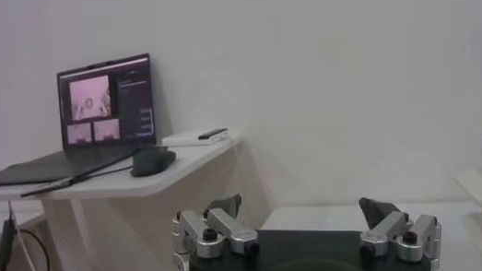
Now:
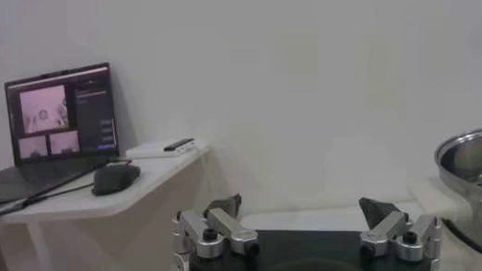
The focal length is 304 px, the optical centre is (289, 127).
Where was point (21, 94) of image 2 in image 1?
[71, 83]
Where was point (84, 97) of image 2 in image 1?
[125, 86]
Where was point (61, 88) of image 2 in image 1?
[105, 78]
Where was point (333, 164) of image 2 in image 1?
[367, 158]
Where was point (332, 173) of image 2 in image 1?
[366, 168]
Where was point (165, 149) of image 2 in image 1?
[199, 138]
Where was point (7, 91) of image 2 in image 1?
[59, 81]
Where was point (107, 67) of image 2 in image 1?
[147, 58]
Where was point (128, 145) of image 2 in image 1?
[164, 133]
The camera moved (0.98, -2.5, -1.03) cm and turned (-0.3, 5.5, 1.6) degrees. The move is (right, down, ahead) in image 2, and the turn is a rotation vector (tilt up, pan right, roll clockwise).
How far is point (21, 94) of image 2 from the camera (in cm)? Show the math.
Same point in image 1: (71, 83)
Lens distortion: small
With the camera's turn undone = (71, 83) rotated by (0.3, -5.5, -1.6) degrees = (22, 85)
Shift in y = 85 - 94 = -9 px, too small to triangulate
Depth by eye ≈ 88.4 cm
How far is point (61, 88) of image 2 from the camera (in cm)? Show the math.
Same point in image 1: (105, 78)
Lens distortion: small
With the camera's turn undone = (105, 78) rotated by (0.3, -5.5, -1.6) degrees = (61, 79)
Shift in y = 79 - 88 = -9 px, too small to triangulate
Depth by eye ≈ 84.9 cm
